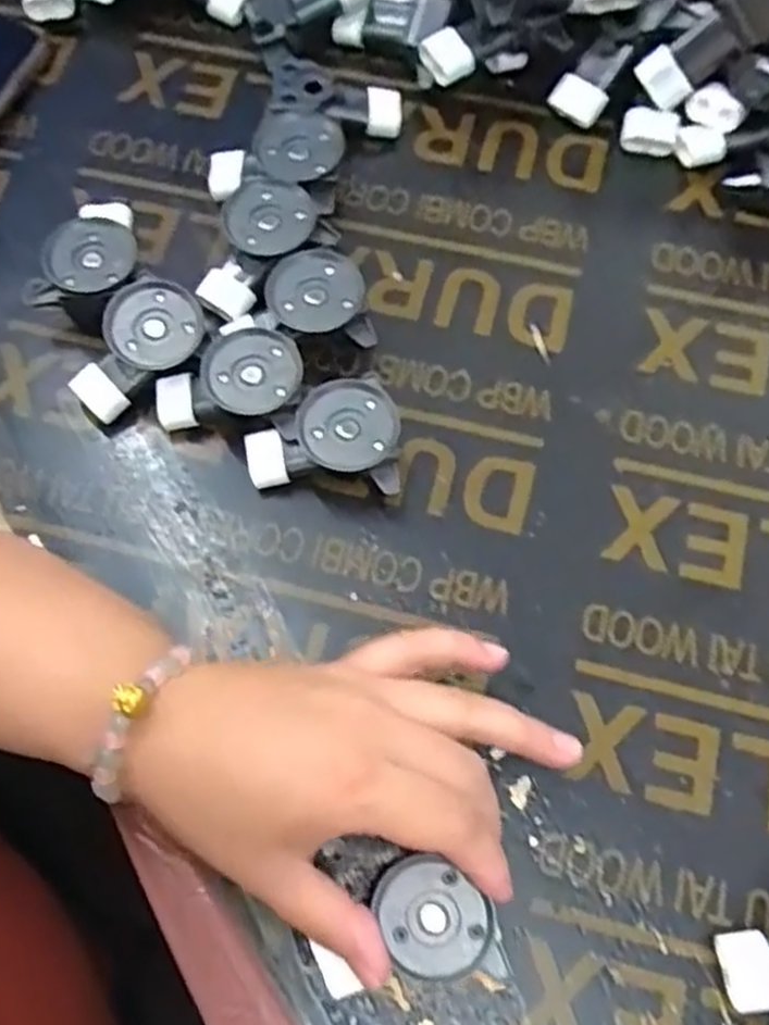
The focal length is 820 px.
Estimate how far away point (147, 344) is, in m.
0.356
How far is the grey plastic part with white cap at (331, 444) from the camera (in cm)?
36.4
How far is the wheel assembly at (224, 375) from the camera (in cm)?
37.3
